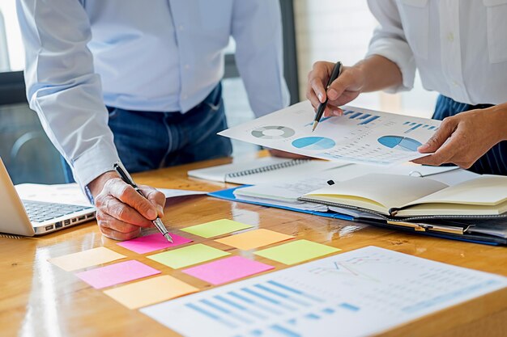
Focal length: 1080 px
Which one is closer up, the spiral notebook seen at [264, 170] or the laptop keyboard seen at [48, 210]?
laptop keyboard
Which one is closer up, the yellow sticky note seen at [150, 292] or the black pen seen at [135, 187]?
yellow sticky note
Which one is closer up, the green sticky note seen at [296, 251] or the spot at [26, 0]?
green sticky note seen at [296, 251]
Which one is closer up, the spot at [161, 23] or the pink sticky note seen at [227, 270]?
pink sticky note seen at [227, 270]
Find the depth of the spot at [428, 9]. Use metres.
1.69
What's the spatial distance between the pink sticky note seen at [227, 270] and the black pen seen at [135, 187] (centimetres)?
30
